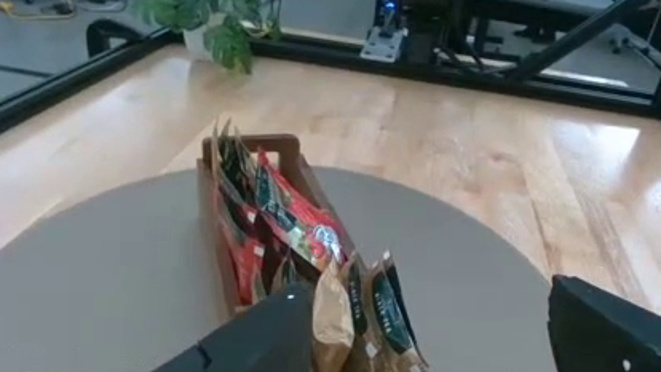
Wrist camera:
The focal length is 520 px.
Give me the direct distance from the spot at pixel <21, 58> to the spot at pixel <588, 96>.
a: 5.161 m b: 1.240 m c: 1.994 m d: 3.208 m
d
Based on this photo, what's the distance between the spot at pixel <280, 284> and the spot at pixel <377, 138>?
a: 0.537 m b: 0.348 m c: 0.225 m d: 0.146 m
b
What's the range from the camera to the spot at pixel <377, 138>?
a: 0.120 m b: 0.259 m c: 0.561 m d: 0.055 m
c
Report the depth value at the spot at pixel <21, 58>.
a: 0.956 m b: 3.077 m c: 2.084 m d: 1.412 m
b
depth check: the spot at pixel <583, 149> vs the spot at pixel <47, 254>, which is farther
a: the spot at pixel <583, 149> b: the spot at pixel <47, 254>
a
